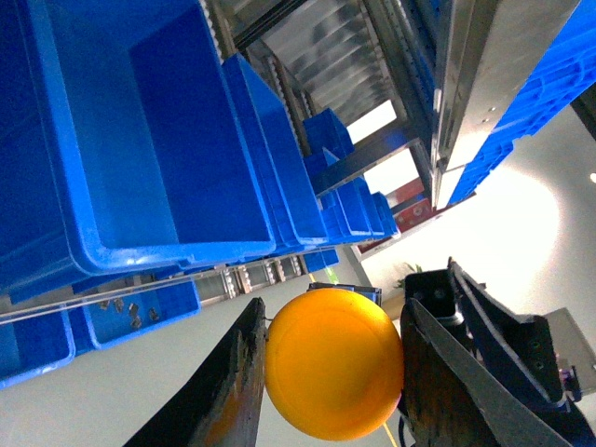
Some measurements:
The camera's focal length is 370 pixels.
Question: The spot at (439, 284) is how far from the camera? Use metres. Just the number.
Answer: 0.278

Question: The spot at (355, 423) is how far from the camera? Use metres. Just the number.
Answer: 0.088

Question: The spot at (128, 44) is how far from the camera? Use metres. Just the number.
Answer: 0.661

